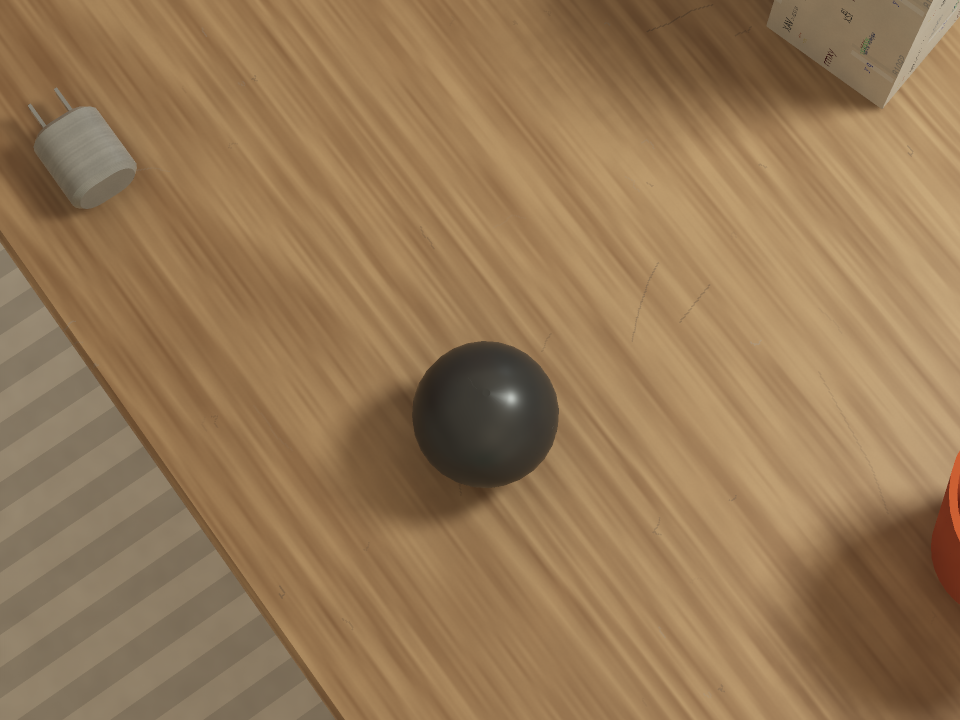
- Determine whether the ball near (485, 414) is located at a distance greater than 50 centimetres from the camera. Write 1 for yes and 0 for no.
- 1
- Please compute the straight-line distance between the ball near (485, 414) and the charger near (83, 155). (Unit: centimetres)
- ~20.4 centimetres
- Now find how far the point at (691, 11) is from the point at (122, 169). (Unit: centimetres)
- ~25.2 centimetres
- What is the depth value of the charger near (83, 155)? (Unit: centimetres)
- ~80.4 centimetres
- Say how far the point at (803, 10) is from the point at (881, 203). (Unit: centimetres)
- ~8.6 centimetres
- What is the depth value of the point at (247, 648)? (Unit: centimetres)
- ~165.0 centimetres
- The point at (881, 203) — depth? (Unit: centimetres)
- ~82.6 centimetres
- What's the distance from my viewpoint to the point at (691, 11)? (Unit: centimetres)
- ~85.3 centimetres
